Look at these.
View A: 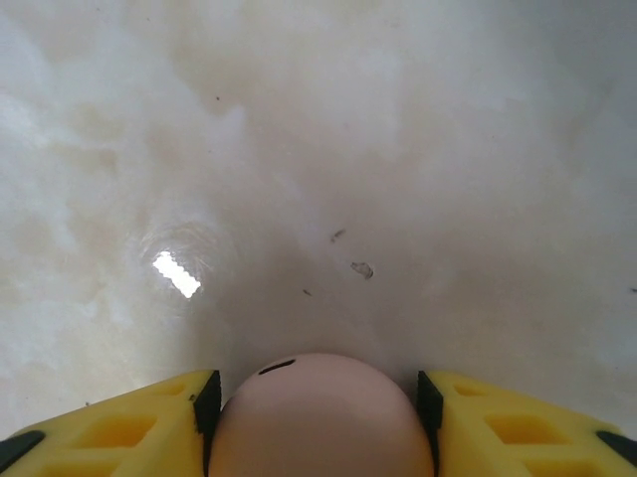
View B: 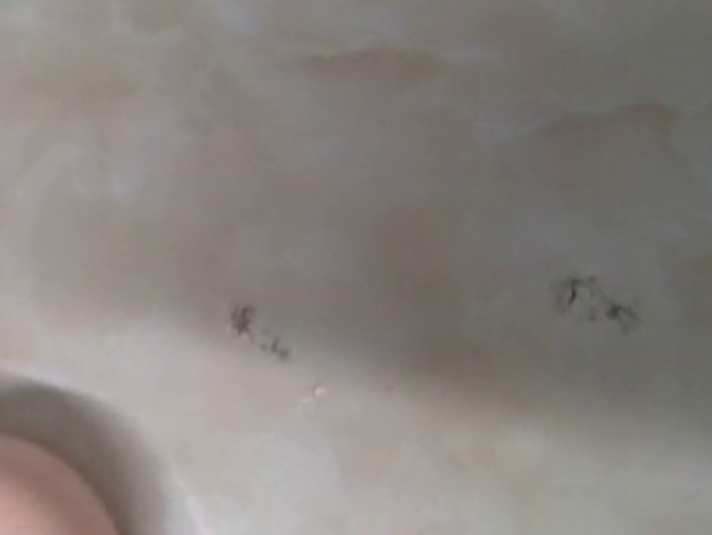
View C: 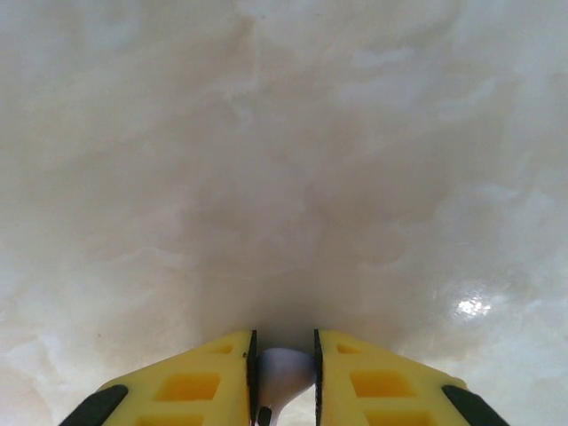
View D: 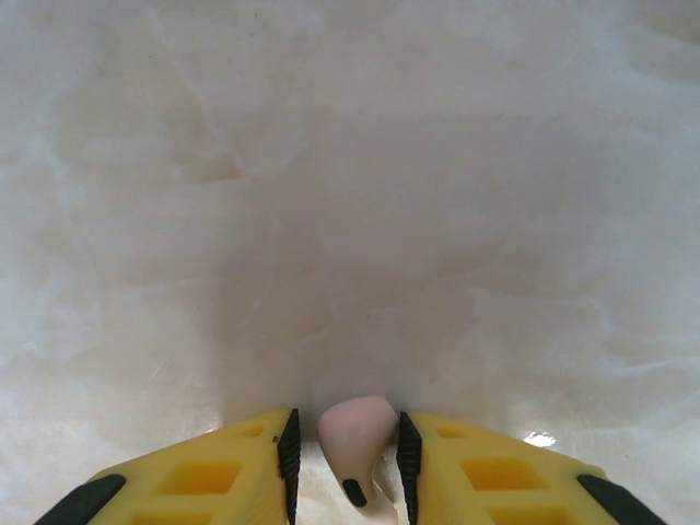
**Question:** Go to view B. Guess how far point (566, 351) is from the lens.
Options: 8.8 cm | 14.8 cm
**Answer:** 14.8 cm

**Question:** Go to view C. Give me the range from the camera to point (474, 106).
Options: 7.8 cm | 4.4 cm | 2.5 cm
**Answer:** 7.8 cm

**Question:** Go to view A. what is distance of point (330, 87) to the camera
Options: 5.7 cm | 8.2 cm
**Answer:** 8.2 cm

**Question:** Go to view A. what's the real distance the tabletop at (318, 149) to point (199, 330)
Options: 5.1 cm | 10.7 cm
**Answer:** 5.1 cm

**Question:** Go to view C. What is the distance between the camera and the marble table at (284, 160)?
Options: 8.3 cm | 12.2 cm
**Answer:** 8.3 cm

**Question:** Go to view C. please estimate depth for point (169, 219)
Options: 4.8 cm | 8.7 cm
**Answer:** 8.7 cm

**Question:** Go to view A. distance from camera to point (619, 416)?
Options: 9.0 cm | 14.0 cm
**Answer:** 9.0 cm

